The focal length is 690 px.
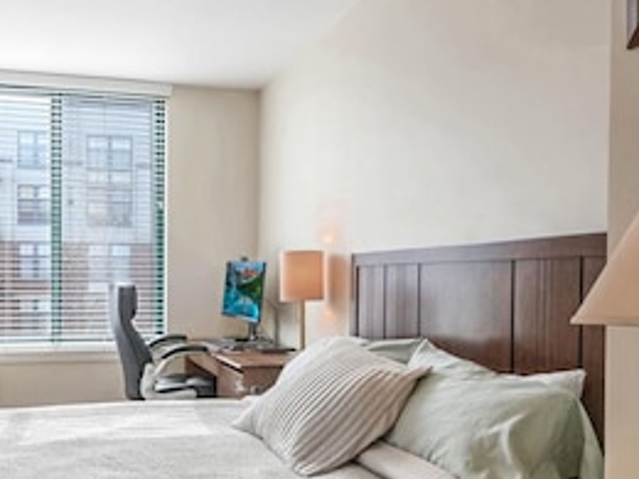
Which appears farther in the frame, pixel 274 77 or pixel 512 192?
pixel 274 77

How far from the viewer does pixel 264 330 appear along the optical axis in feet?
14.8

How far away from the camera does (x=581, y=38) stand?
6.87ft

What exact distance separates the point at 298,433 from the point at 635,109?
112 cm

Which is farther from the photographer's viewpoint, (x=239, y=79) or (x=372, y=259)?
(x=239, y=79)

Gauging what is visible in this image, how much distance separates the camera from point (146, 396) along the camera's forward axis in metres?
3.53

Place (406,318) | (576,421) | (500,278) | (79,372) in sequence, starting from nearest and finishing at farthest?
(576,421) < (500,278) < (406,318) < (79,372)

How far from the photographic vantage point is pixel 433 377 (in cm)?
206

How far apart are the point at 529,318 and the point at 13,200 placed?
3.43 meters

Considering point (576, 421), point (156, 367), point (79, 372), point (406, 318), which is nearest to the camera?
point (576, 421)

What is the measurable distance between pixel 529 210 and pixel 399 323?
0.83 meters

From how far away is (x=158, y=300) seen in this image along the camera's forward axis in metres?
4.66

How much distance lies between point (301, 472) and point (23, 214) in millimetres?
3253

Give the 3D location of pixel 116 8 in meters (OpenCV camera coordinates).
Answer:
(-1.00, -1.12, 3.30)

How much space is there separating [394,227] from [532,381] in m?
1.27

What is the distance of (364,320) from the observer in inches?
125

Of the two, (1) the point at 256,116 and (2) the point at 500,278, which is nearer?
(2) the point at 500,278

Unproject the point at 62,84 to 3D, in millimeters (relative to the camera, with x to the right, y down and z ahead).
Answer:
(-1694, -1015, 4358)

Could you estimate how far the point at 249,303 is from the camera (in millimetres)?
4337

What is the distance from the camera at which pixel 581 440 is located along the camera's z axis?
1.75 meters

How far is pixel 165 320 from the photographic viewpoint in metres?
4.64

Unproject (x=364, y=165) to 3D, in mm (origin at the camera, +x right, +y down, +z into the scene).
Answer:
(181, -334, 3307)

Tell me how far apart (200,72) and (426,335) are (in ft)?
8.35
